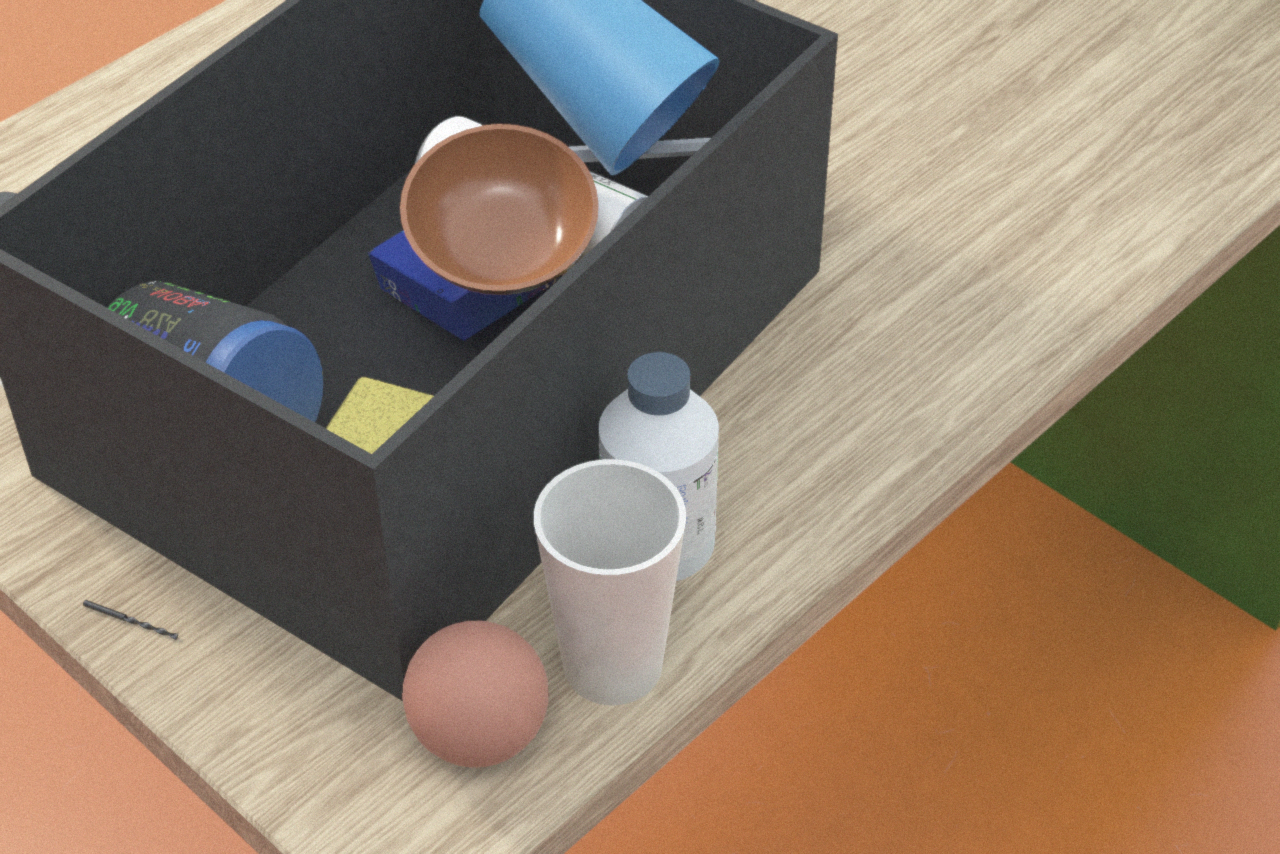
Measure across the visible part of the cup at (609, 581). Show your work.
Actual span: about 6.0 cm
Edges: (544, 571), (673, 592)
Span in the image = sqrt((673 - 544)^2 + (592 - 571)^2) = 131 px
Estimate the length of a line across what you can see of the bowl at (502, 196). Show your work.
Actual span: about 9.2 cm
Edges: (471, 290), (526, 127)
Span in the image = sqrt((526 - 471)^2 + (290 - 127)^2) = 172 px
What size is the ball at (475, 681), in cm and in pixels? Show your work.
Actual span: about 6.6 cm
Edges: (475, 621), (475, 766)
Span in the image = 766 - 621 = 145 px
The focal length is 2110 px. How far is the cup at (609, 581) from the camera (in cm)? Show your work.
Depth = focal length * actual span / span in the image = 2110 * 6.0 / 131 = 96.6 cm
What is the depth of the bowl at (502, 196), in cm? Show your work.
Depth = focal length * actual span / span in the image = 2110 * 9.2 / 172 = 112.9 cm
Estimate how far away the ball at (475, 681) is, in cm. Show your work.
Depth = focal length * actual span / span in the image = 2110 * 6.6 / 145 = 96.0 cm
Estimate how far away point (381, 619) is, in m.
0.989
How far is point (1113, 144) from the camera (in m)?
1.321
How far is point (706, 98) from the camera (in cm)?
119.9
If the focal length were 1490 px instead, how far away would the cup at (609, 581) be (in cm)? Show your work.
Depth = focal length * actual span / span in the image = 1490 * 6.0 / 131 = 68.2 cm
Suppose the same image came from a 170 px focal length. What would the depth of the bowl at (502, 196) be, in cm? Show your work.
Depth = focal length * actual span / span in the image = 170 * 9.2 / 172 = 9.1 cm
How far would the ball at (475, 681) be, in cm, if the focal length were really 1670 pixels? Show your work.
Depth = focal length * actual span / span in the image = 1670 * 6.6 / 145 = 76.0 cm
